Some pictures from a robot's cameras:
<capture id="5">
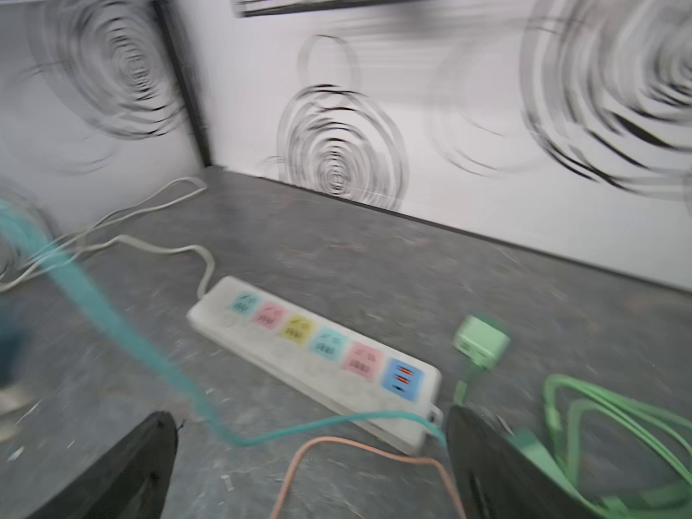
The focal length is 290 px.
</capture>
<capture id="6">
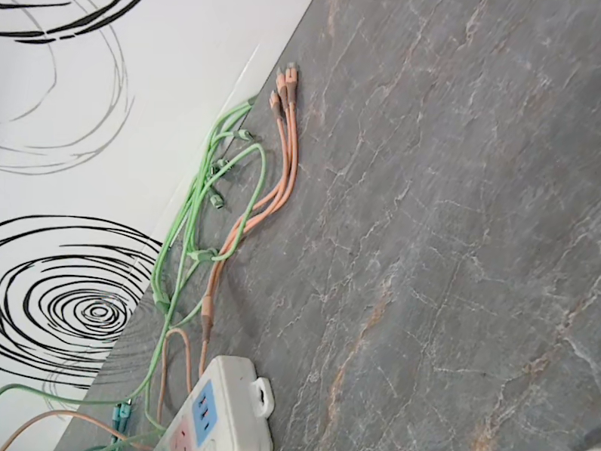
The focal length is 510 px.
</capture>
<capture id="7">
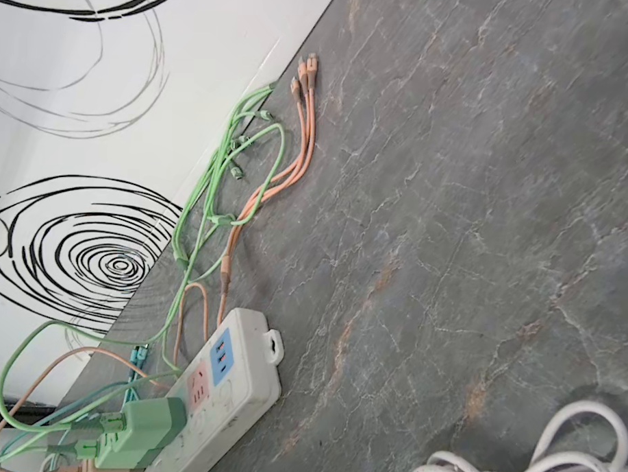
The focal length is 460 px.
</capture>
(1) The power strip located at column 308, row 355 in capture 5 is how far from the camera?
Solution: 12.4in
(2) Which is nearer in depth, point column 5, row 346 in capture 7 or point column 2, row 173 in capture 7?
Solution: point column 2, row 173 in capture 7
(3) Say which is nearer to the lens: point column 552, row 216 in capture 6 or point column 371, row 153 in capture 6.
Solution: point column 552, row 216 in capture 6
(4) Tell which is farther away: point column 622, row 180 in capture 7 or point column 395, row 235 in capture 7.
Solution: point column 395, row 235 in capture 7
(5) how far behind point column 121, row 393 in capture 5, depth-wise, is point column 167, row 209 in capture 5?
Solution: 12.0in
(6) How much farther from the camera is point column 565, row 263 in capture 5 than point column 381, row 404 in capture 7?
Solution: 7.2in
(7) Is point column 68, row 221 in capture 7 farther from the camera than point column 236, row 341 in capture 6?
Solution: yes
